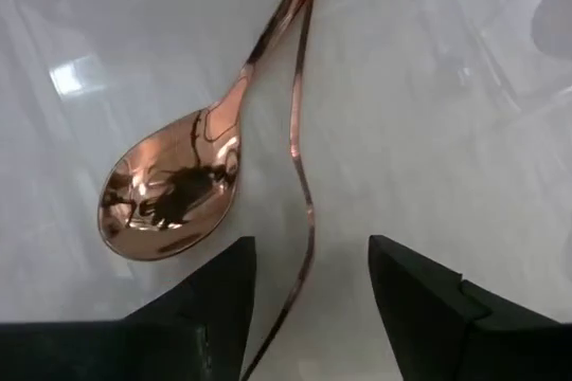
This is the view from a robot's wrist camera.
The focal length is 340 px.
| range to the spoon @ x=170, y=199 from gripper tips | 4.7 cm |
